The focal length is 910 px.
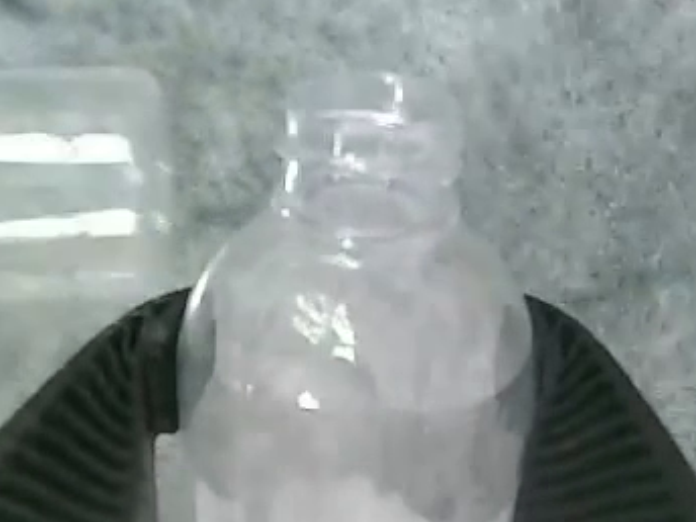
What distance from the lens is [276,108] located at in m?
0.183

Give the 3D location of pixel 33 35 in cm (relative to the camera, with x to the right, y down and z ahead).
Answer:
(-6.1, -4.3, 17.3)

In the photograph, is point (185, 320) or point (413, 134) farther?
point (413, 134)

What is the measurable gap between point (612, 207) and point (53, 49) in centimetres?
12.1

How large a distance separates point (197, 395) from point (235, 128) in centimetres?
7.5

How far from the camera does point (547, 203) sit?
0.197 m

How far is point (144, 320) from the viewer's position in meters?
0.124

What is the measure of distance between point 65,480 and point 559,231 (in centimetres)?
13.1

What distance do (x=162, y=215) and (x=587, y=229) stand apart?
92 mm

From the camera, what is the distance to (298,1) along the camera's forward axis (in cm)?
17.5

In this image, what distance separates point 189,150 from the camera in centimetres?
18.5

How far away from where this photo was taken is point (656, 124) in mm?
192

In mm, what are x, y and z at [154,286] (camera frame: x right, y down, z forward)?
(-41, 5, 196)

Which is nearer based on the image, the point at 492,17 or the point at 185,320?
the point at 185,320

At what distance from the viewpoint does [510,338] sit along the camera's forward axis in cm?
12.8

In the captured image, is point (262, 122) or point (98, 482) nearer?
point (98, 482)

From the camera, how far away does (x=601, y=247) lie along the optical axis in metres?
0.202
